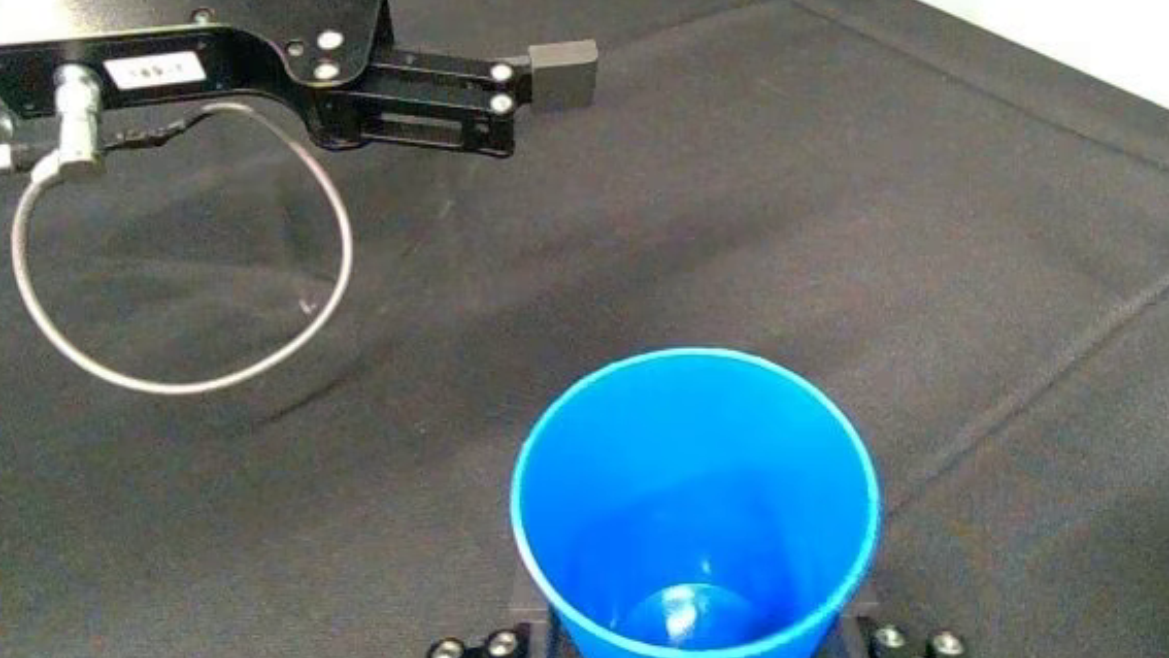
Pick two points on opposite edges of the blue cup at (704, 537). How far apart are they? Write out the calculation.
Real span ≈ 6.5 cm
Edge pixels: (564, 624), (861, 441)
Span in pixels = √((861 - 564)² + (624 - 441)²) = 349 px
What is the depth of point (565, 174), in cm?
35.3
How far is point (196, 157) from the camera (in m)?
0.371
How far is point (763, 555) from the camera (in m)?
0.186
